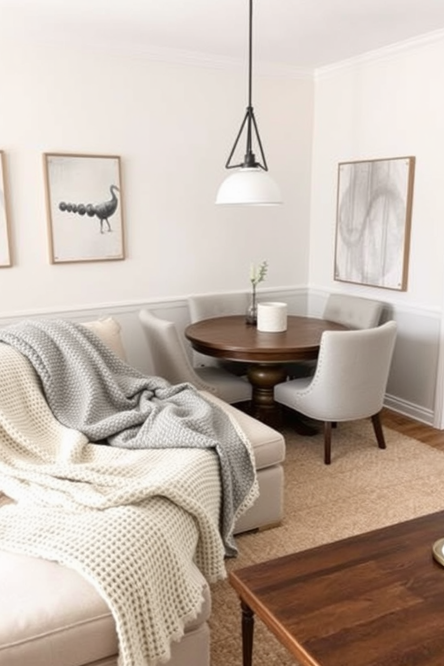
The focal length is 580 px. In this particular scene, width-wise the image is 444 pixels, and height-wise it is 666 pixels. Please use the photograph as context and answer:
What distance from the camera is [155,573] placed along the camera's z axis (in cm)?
163

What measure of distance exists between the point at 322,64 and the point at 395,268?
161 centimetres

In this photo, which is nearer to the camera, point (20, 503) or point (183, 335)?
point (20, 503)

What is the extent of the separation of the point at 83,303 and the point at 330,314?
67.7 inches

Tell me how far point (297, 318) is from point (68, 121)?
1.97 meters

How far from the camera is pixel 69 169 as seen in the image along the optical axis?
366 cm

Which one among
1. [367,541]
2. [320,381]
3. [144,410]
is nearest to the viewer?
[367,541]

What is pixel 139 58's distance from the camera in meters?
3.76

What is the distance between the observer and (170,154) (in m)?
3.99

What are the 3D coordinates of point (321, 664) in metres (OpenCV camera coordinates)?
(0.22, 0.73, 1.28)

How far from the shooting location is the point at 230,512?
88.6 inches

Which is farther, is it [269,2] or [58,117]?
[58,117]

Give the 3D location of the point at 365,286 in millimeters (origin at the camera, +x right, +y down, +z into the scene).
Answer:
(1033, -336, 4175)

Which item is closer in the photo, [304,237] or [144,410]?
[144,410]

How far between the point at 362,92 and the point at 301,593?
139 inches

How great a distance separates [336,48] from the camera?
3.79 m

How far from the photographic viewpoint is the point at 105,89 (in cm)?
370

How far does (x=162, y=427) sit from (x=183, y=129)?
7.92 feet

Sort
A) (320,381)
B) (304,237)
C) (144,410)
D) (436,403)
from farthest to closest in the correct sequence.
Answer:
1. (304,237)
2. (436,403)
3. (320,381)
4. (144,410)

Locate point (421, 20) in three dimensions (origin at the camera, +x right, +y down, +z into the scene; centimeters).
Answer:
(112, -175, 325)

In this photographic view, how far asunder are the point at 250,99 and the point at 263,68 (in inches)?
50.7

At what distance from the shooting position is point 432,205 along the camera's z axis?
3.62 meters

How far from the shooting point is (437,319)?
3.69m
